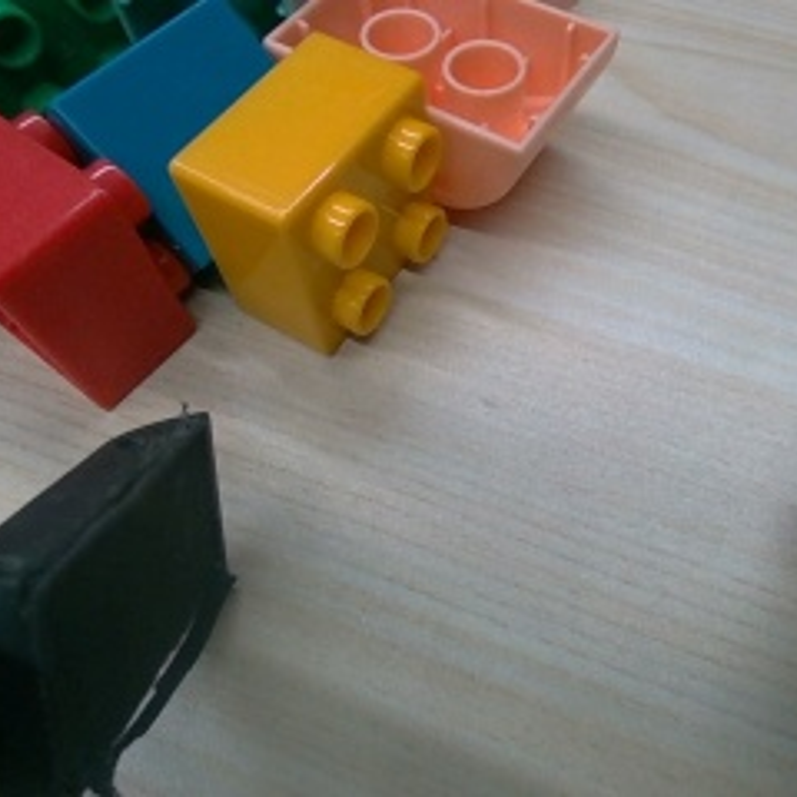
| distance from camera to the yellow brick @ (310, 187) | 9 cm |
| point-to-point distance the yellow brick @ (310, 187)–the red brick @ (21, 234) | 4 cm |
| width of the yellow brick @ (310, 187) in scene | 4 cm |
